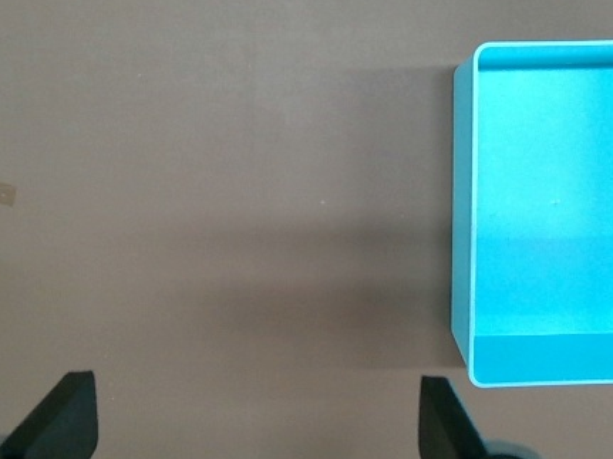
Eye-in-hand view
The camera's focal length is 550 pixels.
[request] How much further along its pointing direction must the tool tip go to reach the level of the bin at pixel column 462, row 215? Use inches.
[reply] 14.8 in
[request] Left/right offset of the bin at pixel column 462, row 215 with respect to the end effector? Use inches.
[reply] right by 6.9 in
